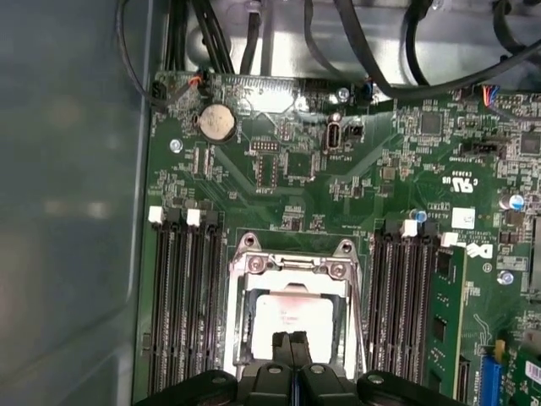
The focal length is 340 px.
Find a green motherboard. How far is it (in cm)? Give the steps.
Pixel: (305, 164)
Opposite edges: (144, 237), (534, 242)
Apparent span = sqrt((534 - 144)^2 + (242 - 237)^2) = 390 px
Actual span: about 22.6 cm
Distance from the camera = focal length * actual span / apparent span = 340 * 22.6 / 390 = 19.7 cm
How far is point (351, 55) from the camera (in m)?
0.207
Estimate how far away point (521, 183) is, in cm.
19.2
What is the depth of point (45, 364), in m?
0.121
